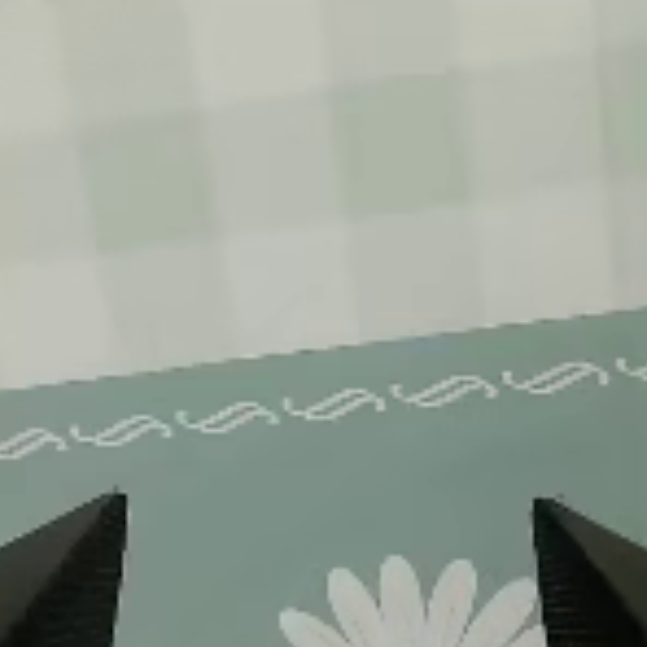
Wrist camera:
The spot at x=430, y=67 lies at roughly 31.1cm from the camera.
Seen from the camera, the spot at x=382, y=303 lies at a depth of 32.5cm.
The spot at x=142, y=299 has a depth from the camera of 33.2cm.
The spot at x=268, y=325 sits 33.0cm from the camera.
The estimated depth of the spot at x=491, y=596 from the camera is 33.9cm.
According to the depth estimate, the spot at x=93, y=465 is 34.3cm from the camera.
